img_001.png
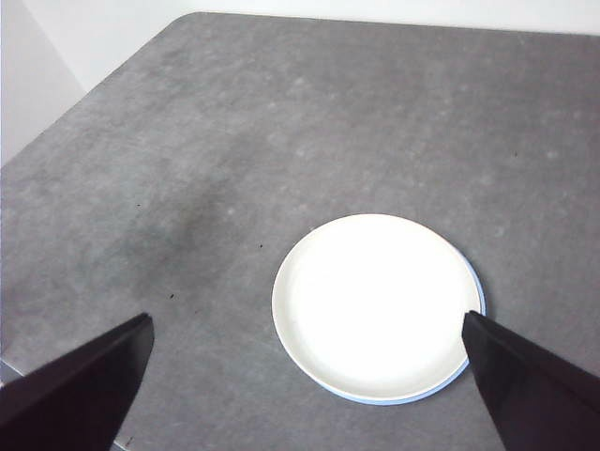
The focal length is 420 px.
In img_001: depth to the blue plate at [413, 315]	43.2cm
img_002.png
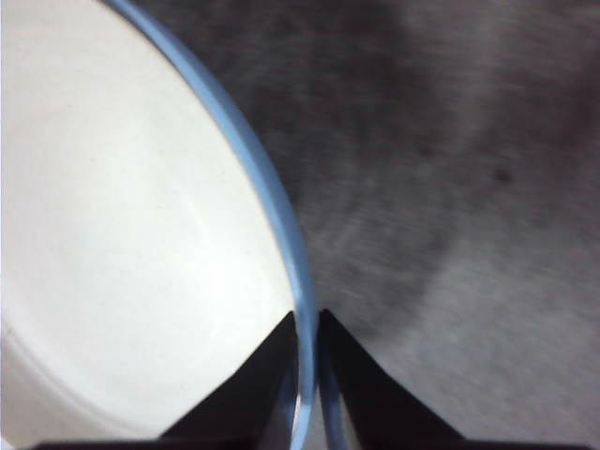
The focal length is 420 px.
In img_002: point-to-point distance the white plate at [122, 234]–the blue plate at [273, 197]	8.4cm
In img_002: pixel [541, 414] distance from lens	15.0cm
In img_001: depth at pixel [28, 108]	126.0cm
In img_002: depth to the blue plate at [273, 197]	9.8cm
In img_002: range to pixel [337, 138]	15.4cm
